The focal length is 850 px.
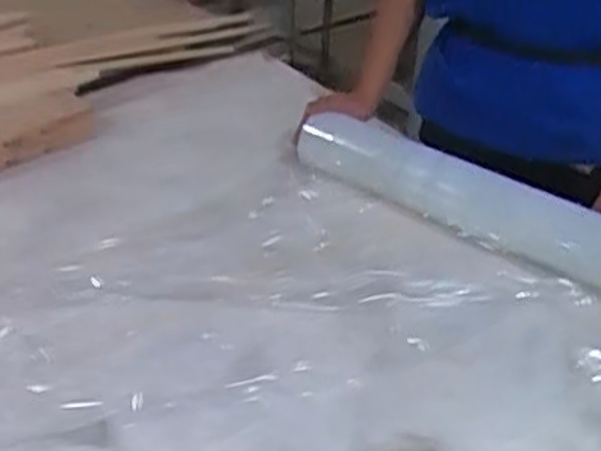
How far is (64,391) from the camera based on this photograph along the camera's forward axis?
2.827 feet

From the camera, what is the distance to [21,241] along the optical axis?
1.042 m

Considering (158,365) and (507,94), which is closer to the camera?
(158,365)

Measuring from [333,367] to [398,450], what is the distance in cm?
12.2

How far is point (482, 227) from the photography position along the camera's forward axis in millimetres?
1131

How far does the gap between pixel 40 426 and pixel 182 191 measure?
44.3 centimetres

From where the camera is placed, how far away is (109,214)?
1.066 m

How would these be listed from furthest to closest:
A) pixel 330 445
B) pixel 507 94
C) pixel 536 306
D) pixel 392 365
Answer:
pixel 507 94
pixel 536 306
pixel 392 365
pixel 330 445

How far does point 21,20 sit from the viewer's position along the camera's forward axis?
1306 mm

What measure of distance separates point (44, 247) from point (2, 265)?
67mm

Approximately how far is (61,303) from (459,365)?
45.9 centimetres

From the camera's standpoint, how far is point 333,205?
117.7 centimetres

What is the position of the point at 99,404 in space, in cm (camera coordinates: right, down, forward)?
(-19.6, 17.5, 83.5)

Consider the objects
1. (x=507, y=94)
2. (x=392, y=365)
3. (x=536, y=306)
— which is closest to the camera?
(x=392, y=365)

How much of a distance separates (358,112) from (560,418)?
1.850ft

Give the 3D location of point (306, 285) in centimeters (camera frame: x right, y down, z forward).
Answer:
(0.7, 7.3, 103.7)

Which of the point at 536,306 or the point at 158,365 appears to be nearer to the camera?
the point at 158,365

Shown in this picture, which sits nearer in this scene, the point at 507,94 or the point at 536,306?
the point at 536,306

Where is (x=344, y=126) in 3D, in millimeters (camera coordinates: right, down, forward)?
(64, -145, 1240)

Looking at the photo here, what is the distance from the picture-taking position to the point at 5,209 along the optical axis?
108.7 centimetres

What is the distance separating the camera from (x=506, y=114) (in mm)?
1364

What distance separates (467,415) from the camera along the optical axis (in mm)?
880

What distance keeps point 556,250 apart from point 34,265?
2.171ft
